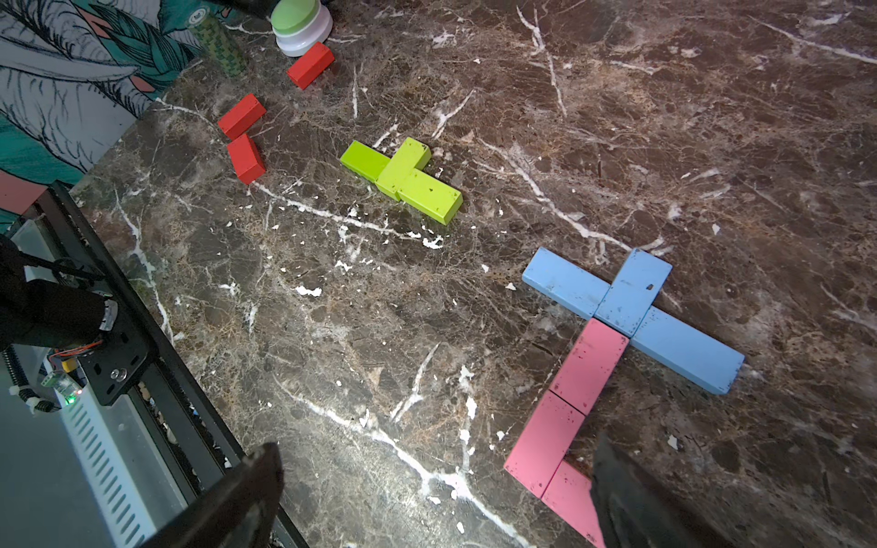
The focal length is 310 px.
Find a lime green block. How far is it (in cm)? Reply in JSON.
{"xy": [425, 192], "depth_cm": 30.2}
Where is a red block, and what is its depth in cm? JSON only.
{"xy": [312, 63], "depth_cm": 40.8}
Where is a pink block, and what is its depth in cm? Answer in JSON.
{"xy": [555, 421], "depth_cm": 21.7}
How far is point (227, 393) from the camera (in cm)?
30.3
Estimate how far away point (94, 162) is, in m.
0.526
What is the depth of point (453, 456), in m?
0.239
